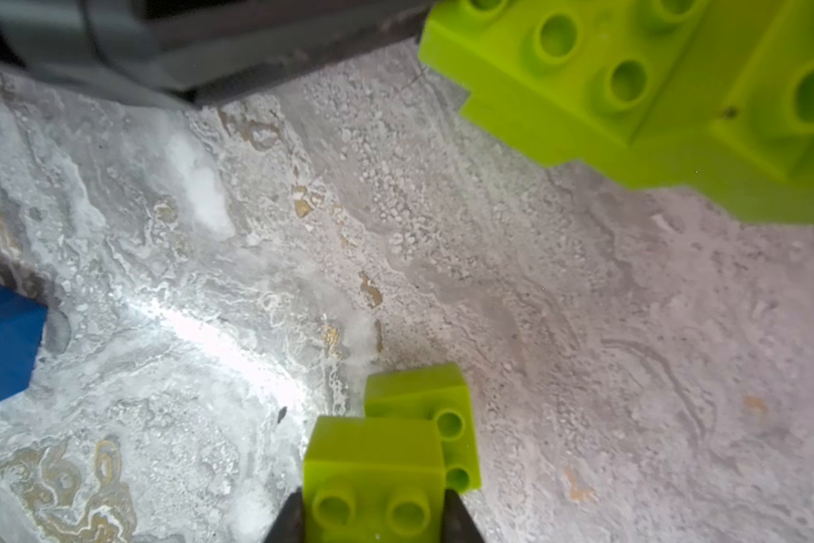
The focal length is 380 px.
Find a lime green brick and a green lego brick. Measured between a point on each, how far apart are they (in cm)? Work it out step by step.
Lime green brick: pixel (561, 43), depth ≈ 7.6 cm
Green lego brick: pixel (372, 464), depth ≈ 8.4 cm
Gap across the image ≈ 9.0 cm
Depth gap = 8.4 - 7.6 = 0.8 cm
Total distance = sqrt(gap across the image^2 + depth gap^2) = sqrt(9.0^2 + 0.8^2) = 9.0 cm
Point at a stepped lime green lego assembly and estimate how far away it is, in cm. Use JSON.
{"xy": [738, 91], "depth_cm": 6.0}
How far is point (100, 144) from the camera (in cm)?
12.2
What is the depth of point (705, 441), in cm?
13.1
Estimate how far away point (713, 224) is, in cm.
11.8
